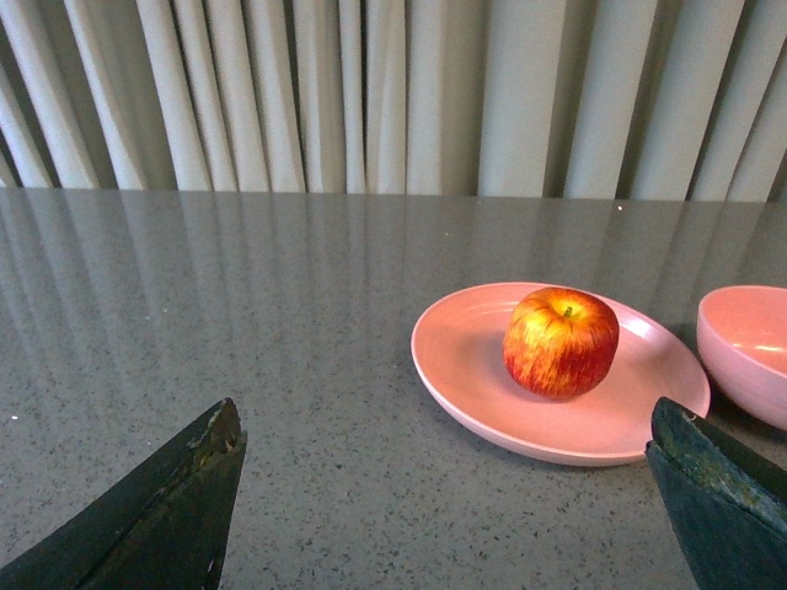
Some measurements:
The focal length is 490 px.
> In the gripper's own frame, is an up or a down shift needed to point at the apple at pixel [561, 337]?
down
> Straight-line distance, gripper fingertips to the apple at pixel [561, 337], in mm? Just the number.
212
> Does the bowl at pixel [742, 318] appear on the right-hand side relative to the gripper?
yes
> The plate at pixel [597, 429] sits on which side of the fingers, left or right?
right
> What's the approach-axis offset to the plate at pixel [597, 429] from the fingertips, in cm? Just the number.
14.6
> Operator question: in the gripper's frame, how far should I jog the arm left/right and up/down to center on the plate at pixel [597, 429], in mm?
118 right, 151 down
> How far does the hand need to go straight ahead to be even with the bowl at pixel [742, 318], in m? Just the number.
0.232
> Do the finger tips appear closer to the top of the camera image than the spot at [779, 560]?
yes
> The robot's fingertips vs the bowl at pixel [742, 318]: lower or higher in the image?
lower
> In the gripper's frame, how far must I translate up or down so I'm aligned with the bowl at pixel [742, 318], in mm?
124 down
